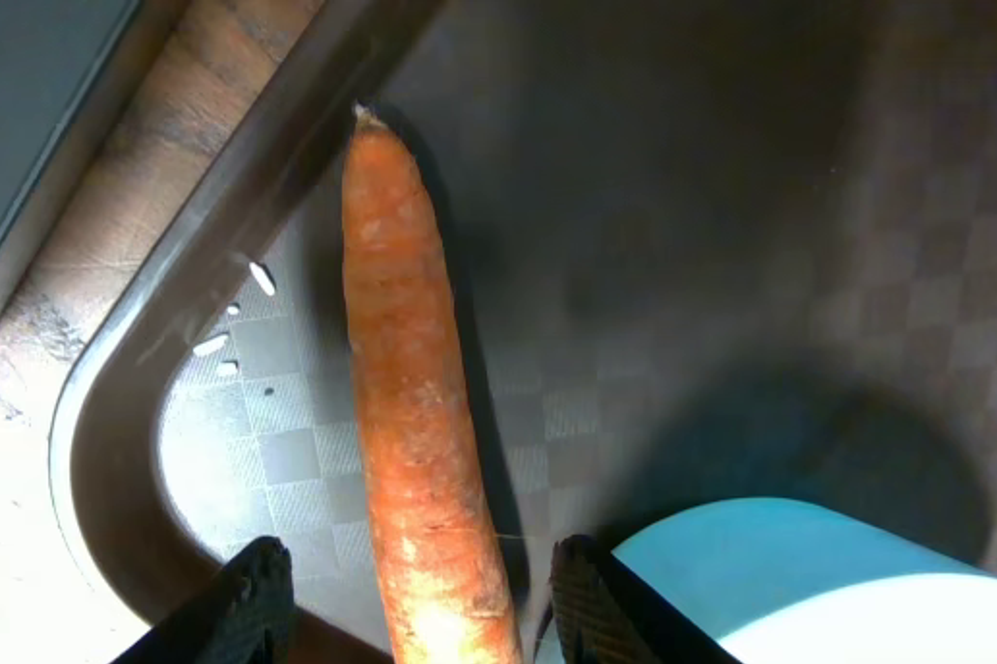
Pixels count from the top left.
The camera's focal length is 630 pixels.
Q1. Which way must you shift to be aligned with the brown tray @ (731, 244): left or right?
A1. right

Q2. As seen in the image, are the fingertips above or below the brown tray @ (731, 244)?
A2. below

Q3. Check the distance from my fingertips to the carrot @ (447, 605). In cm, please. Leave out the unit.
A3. 3.1

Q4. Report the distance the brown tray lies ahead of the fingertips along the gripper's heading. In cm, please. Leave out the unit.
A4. 5.9

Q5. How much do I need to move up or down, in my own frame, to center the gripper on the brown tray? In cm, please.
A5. up: 3.4

